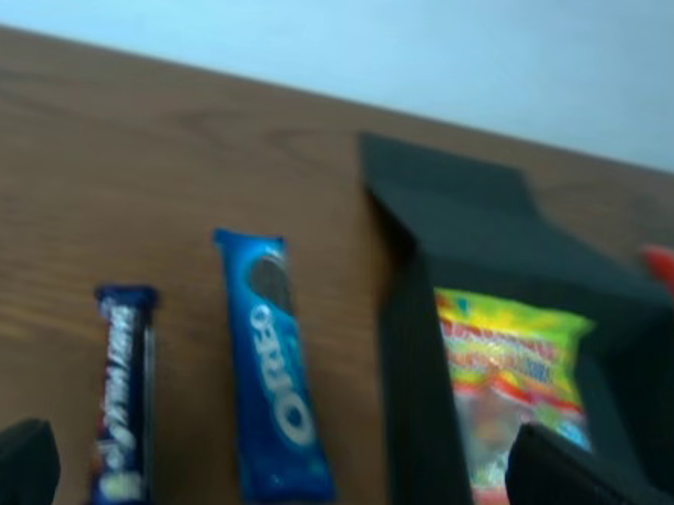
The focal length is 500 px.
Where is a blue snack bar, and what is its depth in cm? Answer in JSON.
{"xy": [283, 466], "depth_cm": 26.0}
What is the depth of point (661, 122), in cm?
60.4
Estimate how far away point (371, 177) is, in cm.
49.1
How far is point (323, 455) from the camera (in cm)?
27.2
